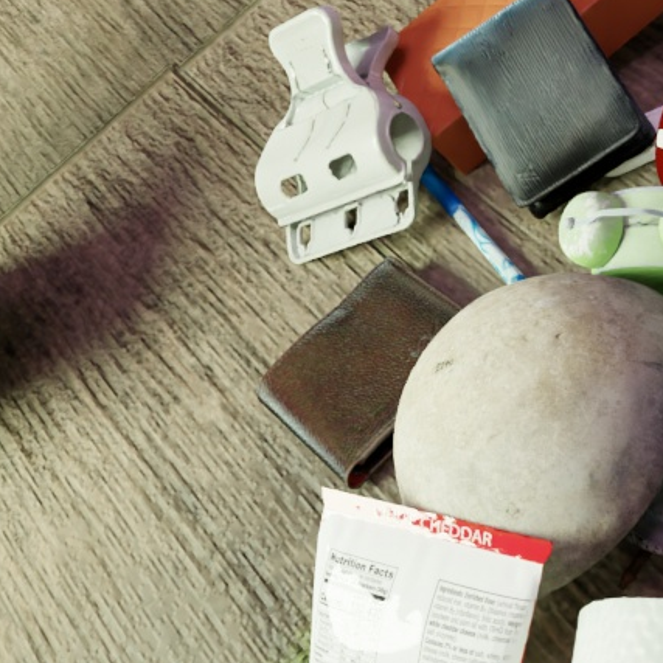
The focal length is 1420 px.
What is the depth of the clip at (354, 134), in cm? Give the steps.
Edge pixels: (320, 5), (320, 258)
True size parallel to the image plane ≈ 15.5 cm
Size in the image = 258 - 5 = 253 px
Depth = focal length * true size / size in the image = 1420 * 15.5 / 253 = 87.0 cm
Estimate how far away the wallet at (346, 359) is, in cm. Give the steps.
Edge pixels: (444, 295), (301, 441)
True size parallel to the image plane ≈ 11.8 cm
Size in the image = sqrt((444 - 301)^2 + (441 - 295)^2) = 204 px
Depth = focal length * true size / size in the image = 1420 * 11.8 / 204 = 82.1 cm
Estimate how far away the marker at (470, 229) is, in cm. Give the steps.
Edge pixels: (423, 171), (517, 282)
True size parallel to the image plane ≈ 8.8 cm
Size in the image = sqrt((517 - 423)^2 + (282 - 171)^2) = 145 px
Depth = focal length * true size / size in the image = 1420 * 8.8 / 145 = 86.2 cm
